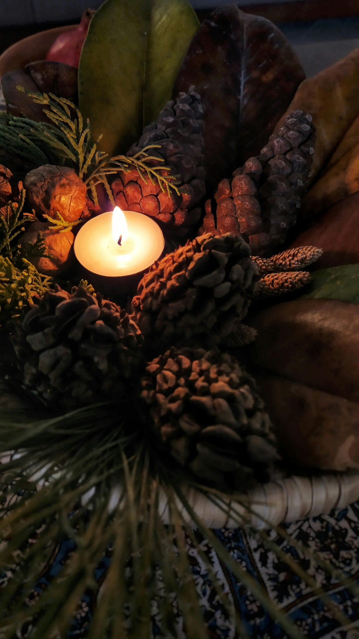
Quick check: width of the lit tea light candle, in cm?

Maybe 4.0 centimeters.

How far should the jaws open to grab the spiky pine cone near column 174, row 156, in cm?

That'd be about 3.6 centimeters.

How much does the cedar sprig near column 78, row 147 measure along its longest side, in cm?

I make the cedar sprig near column 78, row 147 about 8.2 centimeters.

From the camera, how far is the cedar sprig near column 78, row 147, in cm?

Looks like 22.4 centimeters.

